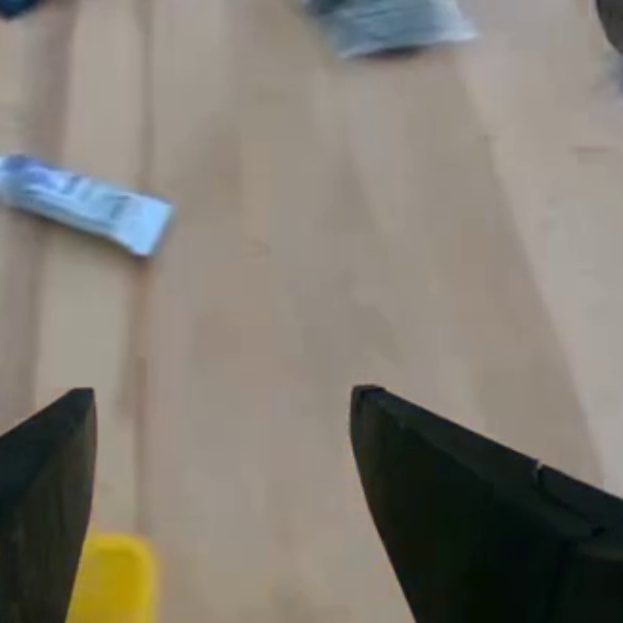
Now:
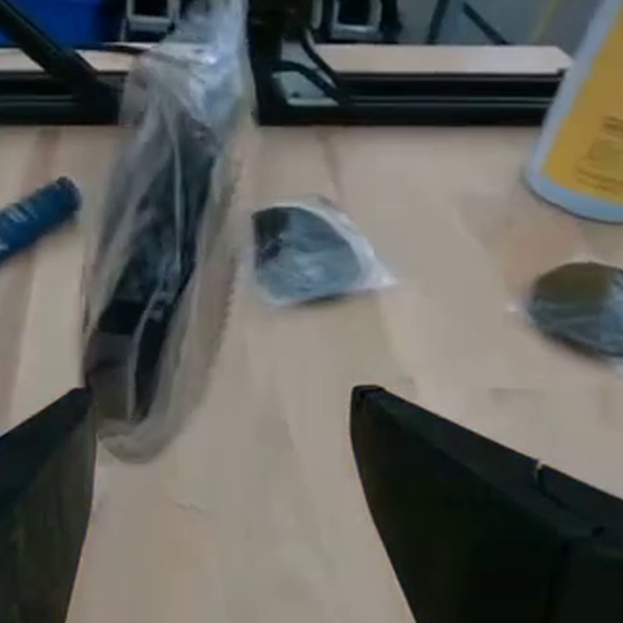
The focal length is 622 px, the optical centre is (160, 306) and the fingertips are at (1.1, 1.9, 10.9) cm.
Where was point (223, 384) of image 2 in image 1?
[291, 141]
